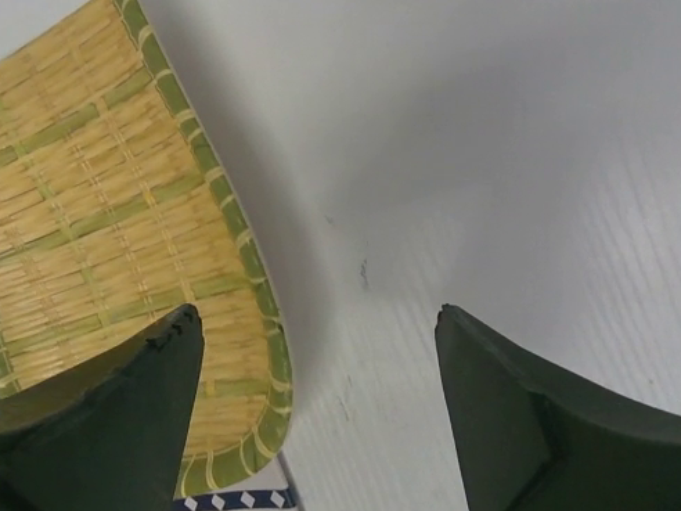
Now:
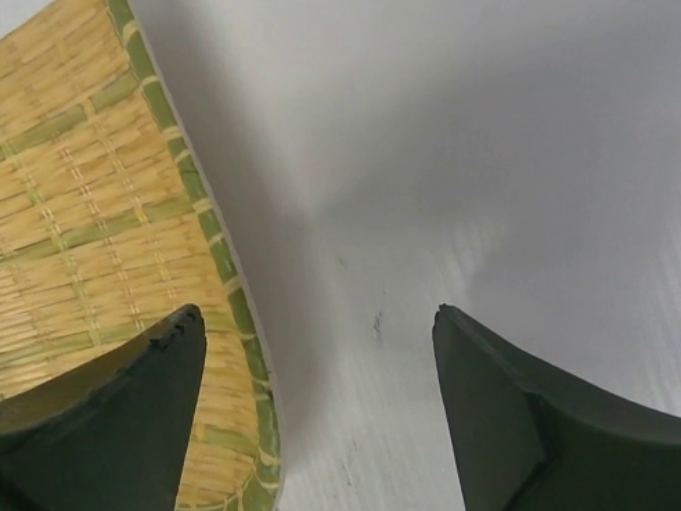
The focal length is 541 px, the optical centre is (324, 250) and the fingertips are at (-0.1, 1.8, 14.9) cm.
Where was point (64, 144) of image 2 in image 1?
[75, 141]
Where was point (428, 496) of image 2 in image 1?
[417, 417]
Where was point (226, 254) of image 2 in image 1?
[237, 211]
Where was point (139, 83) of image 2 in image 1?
[152, 78]
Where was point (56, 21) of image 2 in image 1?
[71, 32]
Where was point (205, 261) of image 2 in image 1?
[214, 227]
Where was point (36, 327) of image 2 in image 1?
[47, 314]
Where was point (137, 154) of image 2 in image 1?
[148, 142]
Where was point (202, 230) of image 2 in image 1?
[213, 197]
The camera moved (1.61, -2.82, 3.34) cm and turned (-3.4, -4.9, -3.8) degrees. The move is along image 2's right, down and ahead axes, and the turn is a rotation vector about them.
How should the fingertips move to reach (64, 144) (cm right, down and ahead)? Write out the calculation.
Same point in image 1: (75, 141)
Lens distortion: small
With the camera's turn undone = (75, 141) rotated by (3.4, 4.9, 3.8) degrees = (134, 97)
Shift in x = 134 - 64 = 70 px
Pixels from centre = 134 - 324 = -190 px
Depth = (focal length * move right - pixels from centre * move ahead) / shift = (541 * 1.61 - (-190) * 3.34) / 70 = (871.01 - (-634.6)) / 70 = 1505.61 / 70 = 21.5 cm
Right of the camera = (x - centre x) * depth / focal length = (64 - 324) * 21.5 / 541 = -10.3 cm
Down from the camera = (y - centre y) * depth / focal length = (144 - 250) * 21.5 / 541 = -4.2 cm
From the fingertips = (right, down, depth) - fingertips = (-10.3, -4.2, 21.5) - (-0.1, 1.8, 14.9) = (-10.2, -6.0, 6.6) cm
Is that point where the fingertips would close? no
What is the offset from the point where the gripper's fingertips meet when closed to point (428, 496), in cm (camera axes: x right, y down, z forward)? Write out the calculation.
Same point in image 1: (417, 417)
Lens distortion: small
With the camera's turn undone = (417, 417) rotated by (3.4, 4.9, 3.8) degrees = (453, 392)
Shift in y = 392 - 496 = -104 px
Pixels from centre = 392 - 250 = 142 px
Depth = (focal length * move down - pixels from centre * move ahead) / shift = (541 * (-2.82) - 142 * 3.34) / (-104) = (-1525.62 - 474.28) / (-104) = -1999.9 / (-104) = 19.2 cm
Right of the camera = (x - centre x) * depth / focal length = (428 - 324) * 19.2 / 541 = 3.7 cm
Down from the camera = (y - centre y) * depth / focal length = (496 - 250) * 19.2 / 541 = 8.7 cm
From the fingertips = (right, down, depth) - fingertips = (3.7, 8.7, 19.2) - (-0.1, 1.8, 14.9) = (3.8, 6.9, 4.3) cm
Is that point where the fingertips would close? no
